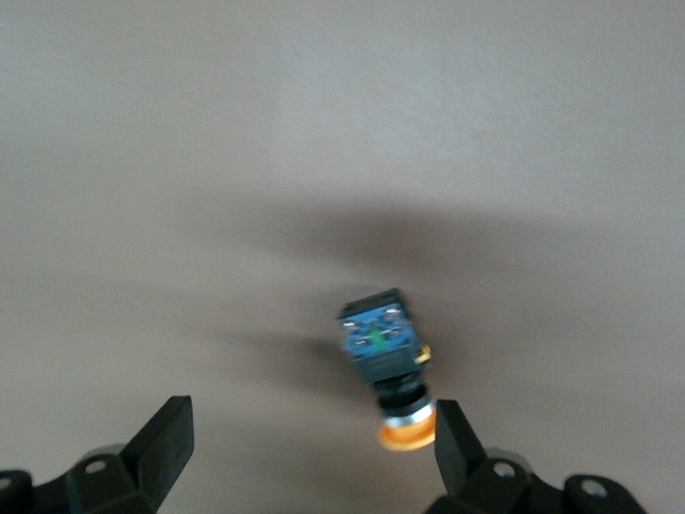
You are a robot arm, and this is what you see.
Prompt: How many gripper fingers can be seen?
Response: Two fingers

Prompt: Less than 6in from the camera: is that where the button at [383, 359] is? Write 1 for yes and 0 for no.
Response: 0

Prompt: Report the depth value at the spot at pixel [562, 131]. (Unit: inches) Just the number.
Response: 7.9

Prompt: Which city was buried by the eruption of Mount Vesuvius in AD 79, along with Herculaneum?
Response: Pompeii was buried in that eruption.

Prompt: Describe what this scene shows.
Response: Two black gripper fingers reach in from the bottom of the view over a plain, pale surface. A small device with a blue and black body and an orange cap is near the right finger. Soft, blurry shadows spread across the surface around it.

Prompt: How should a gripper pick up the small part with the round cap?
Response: Close the jaws gently around its sturdy body, avoiding pressure on the exposed fittings along its side.

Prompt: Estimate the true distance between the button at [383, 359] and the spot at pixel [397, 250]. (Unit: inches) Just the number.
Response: 2.3

